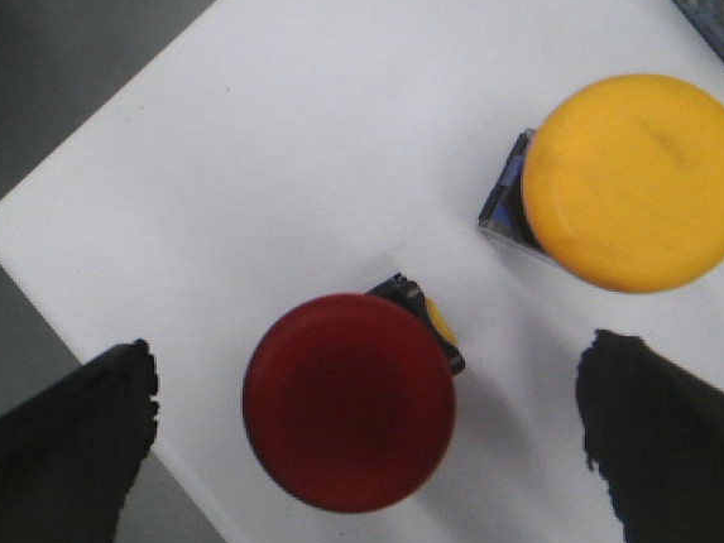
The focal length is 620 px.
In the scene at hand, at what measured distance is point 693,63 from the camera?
17.4 centimetres

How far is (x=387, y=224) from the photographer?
0.183 meters

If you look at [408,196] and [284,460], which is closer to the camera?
[284,460]

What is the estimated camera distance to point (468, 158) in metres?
0.181

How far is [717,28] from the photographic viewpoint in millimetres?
166

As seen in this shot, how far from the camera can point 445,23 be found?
18.1 centimetres

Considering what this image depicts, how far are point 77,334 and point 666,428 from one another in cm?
16.7

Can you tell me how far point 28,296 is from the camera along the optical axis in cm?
19.6

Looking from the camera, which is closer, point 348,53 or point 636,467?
point 636,467

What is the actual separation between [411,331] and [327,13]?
117 millimetres

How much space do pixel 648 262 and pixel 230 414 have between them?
12.9cm

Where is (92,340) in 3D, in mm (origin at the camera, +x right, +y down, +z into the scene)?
(-82, 21, 192)

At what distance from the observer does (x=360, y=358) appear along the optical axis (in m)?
0.110

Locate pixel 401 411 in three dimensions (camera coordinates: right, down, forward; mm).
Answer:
(7, 24, 109)

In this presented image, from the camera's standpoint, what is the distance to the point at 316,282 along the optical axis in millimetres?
185

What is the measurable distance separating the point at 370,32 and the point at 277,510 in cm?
14.5

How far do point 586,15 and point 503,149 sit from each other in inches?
1.78

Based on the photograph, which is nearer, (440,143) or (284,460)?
(284,460)

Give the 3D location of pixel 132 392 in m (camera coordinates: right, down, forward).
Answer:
(-0.035, 0.019, 0.098)

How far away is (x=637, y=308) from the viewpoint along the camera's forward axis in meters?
0.177

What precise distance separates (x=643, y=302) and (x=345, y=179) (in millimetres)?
92
